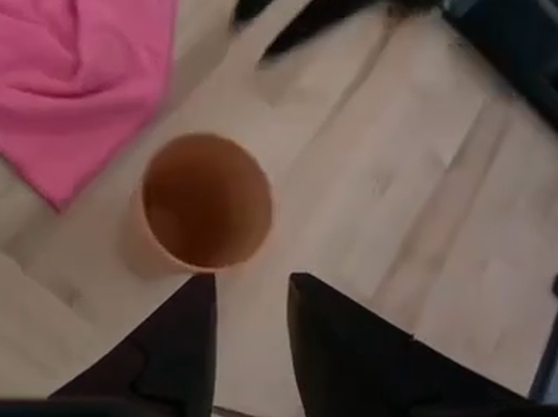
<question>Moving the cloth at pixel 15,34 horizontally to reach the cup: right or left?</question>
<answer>right</answer>
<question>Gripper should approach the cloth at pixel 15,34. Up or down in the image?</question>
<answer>up</answer>
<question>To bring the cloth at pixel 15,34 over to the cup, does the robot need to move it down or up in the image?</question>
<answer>down</answer>
